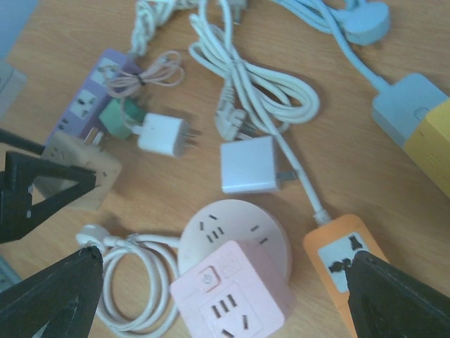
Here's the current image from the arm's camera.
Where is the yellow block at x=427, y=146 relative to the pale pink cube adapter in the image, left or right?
right
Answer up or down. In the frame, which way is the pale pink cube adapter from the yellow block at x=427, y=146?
down
